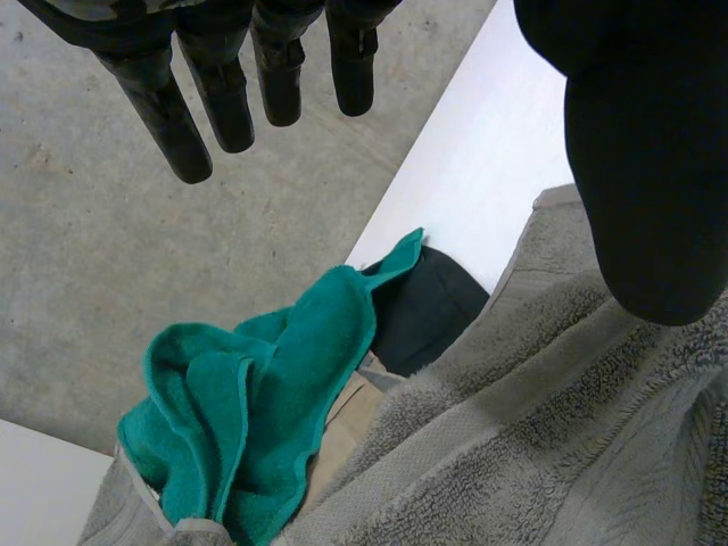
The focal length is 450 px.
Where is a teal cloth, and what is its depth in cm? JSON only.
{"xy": [223, 437], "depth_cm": 32.5}
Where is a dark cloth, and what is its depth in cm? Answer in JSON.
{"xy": [425, 307], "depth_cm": 37.2}
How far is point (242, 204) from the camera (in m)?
0.633
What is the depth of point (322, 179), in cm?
66.4
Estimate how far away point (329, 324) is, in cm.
39.0
